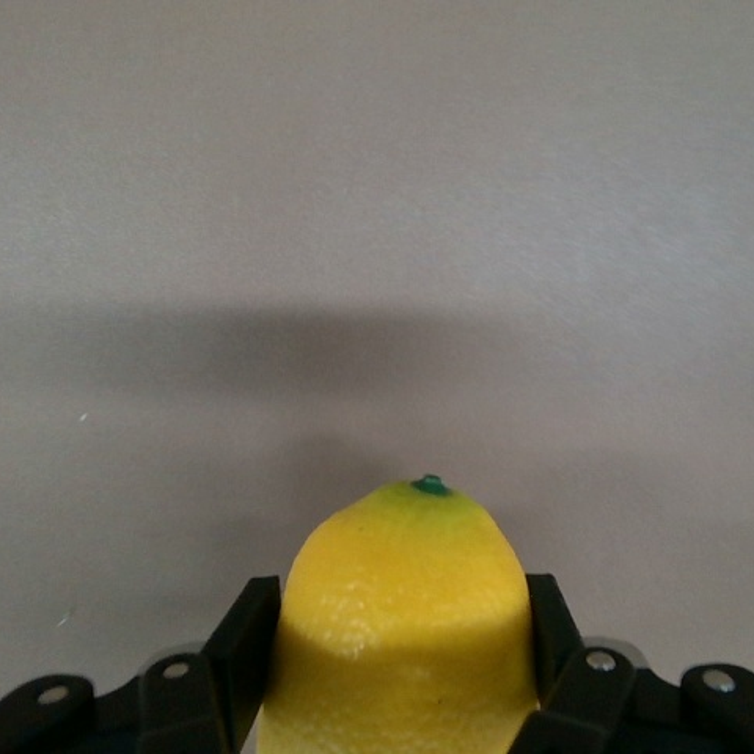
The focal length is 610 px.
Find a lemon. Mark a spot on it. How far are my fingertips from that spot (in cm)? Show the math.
Where the fingertips would meet: at (402, 600), depth ≈ 16.4 cm
Lemon: at (404, 636), depth ≈ 11.6 cm
Ahead = object depth - fingertip depth = 11.6 - 16.4 = -4.8 cm
Right of the fingertips ≈ 0.4 cm
Down from the fingertips ≈ -1.0 cm
Distance = √(ahead² + right² + down²) = √((-4.8)² + 0.4² + (-1.0)²) = 4.9 cm
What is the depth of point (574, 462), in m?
0.221
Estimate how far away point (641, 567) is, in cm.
22.6
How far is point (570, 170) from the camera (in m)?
0.207
